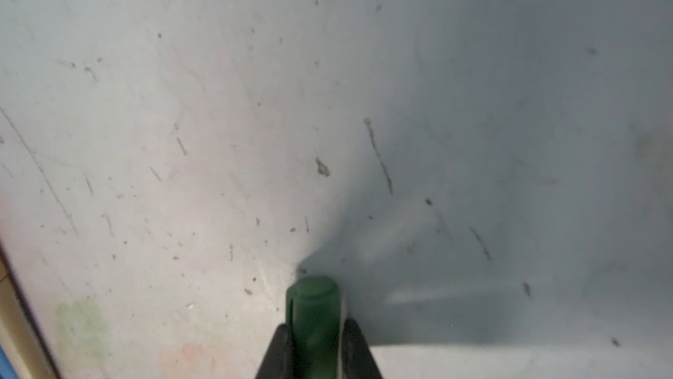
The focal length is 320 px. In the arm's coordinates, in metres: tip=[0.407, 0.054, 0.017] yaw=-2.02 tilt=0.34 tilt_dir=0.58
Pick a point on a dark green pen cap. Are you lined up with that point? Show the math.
Dark green pen cap: at (313, 313)
Where the gripper would land: (312, 334)
Offset right in the image ≈ 0.003 m
Offset up in the image ≈ 0.015 m
Image right, in the arm's axes = (cos(yaw), sin(yaw)) = (cos(-2.02), sin(-2.02)) = (-0.434, -0.901)
Image up, in the arm's axes = (-sin(yaw), cos(yaw)) = (0.901, -0.434)
Move = offset right × image right + offset up × image up = 0.003 × (-0.434, -0.901) + 0.015 × (0.901, -0.434) = (0.012, -0.009) m
Goal = tip + move = (0.407, 0.054) + (0.012, -0.009) = (0.419, 0.045) m
Length of the move = √(0.012² + (-0.009)²) = 0.015 m
Lined up (within 0.02 m)? 0.015 < 0.02, so yes
